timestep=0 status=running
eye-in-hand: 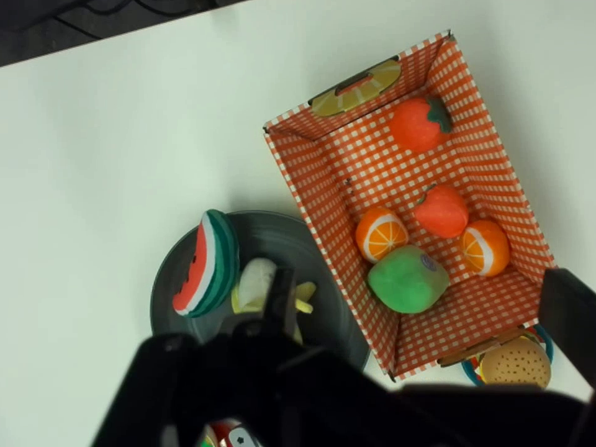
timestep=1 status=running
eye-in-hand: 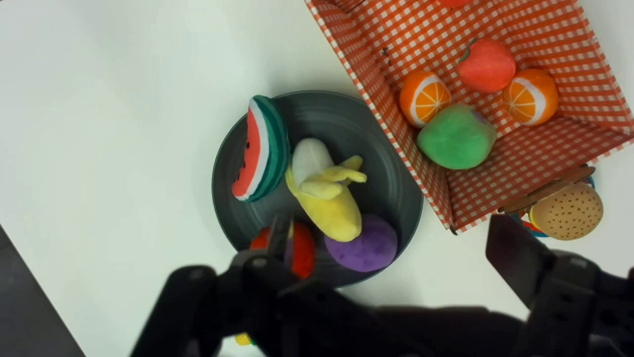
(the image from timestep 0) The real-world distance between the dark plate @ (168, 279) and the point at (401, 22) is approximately 378 millimeters.
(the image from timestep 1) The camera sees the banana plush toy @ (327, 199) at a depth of 360 millimeters.
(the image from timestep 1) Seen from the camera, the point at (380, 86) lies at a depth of 366 millimeters.
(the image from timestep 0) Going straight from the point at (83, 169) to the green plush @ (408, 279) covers 398 millimeters.
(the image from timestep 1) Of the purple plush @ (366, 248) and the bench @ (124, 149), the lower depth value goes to the purple plush.
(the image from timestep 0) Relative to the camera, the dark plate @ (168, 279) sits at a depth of 528 millimeters.
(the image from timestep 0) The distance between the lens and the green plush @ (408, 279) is 418 millimeters.
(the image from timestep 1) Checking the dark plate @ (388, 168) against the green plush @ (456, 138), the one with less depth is the green plush.
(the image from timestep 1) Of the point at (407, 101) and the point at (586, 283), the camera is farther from the point at (407, 101).
